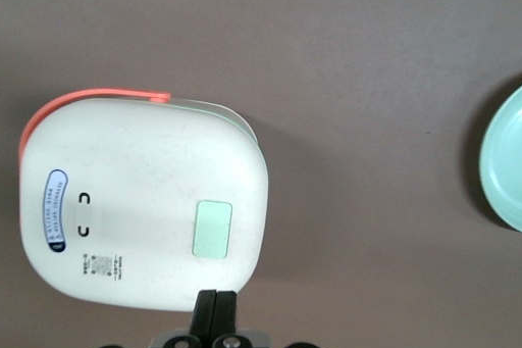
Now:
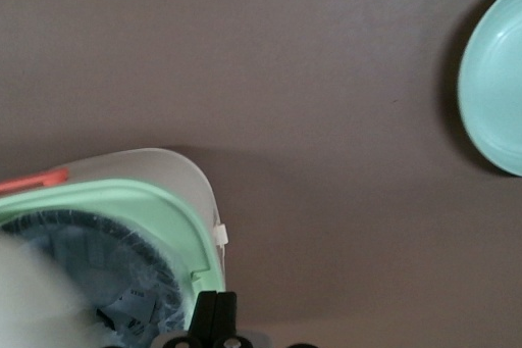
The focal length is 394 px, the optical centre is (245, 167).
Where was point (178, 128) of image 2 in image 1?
[245, 97]
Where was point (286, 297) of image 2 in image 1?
[285, 271]
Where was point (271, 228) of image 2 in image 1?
[292, 207]
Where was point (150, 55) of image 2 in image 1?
[242, 30]
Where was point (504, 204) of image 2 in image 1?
[490, 248]
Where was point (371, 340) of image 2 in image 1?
[343, 332]
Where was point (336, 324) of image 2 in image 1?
[319, 308]
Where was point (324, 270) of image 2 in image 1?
[324, 258]
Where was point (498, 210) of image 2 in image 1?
[483, 252]
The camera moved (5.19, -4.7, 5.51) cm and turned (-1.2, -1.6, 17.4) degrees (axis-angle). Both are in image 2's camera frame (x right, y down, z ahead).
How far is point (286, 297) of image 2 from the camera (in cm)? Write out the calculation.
Same point in image 1: (285, 271)
Lens distortion: small
With the camera's turn undone = (285, 271) rotated by (1.2, 1.6, -17.4) degrees = (324, 244)
Parallax in y = 244 - 297 = -53 px
Pixels from centre = 244 - 167 = 77 px
Depth = (focal length × move down - pixels from centre × move ahead) / parallax = (394 × (-4.7) - 77 × 5.51) / (-53) = (-1851.8 - 424.27) / (-53) = -2276.07 / (-53) = 42.9 cm
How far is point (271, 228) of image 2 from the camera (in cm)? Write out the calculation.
Same point in image 1: (292, 207)
Lens distortion: small
With the camera's turn undone = (292, 207) rotated by (1.2, 1.6, -17.4) degrees = (312, 181)
Parallax in y = 181 - 228 = -47 px
Pixels from centre = 181 - 167 = 14 px
Depth = (focal length × move down - pixels from centre × move ahead) / parallax = (394 × (-4.7) - 14 × 5.51) / (-47) = (-1851.8 - 77.14) / (-47) = -1928.94 / (-47) = 41.0 cm
